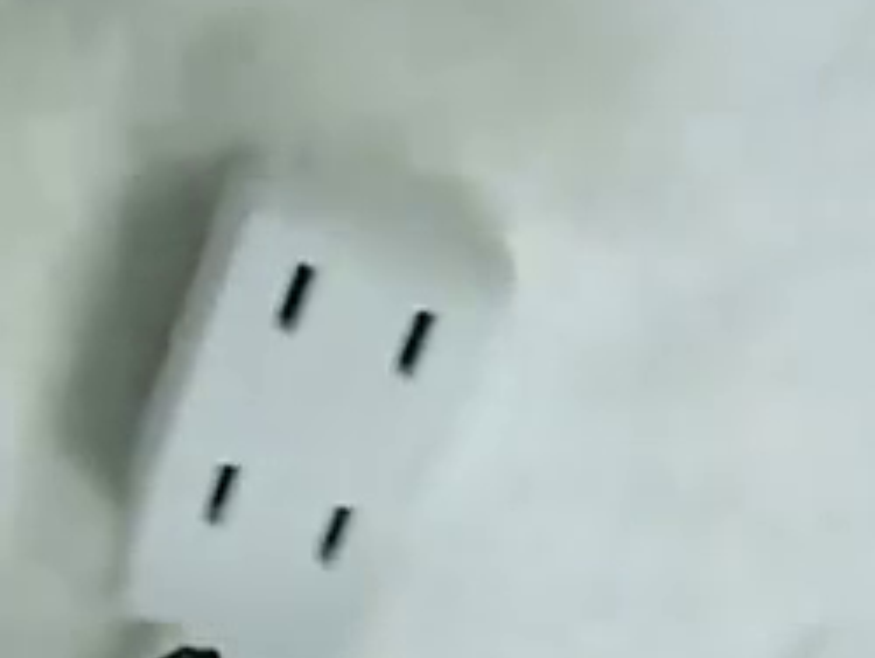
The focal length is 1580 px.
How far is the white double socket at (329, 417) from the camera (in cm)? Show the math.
Actual span ~ 3.3 cm
Endpoints: (162, 357), (435, 456)
Apparent span = sqrt((435 - 162)**2 + (456 - 357)**2) = 290 px
Depth = focal length * actual span / apparent span = 1580 * 3.3 / 290 = 18.0 cm
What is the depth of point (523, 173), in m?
0.169
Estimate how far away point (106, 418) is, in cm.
18.5
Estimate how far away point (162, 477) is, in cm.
18.2
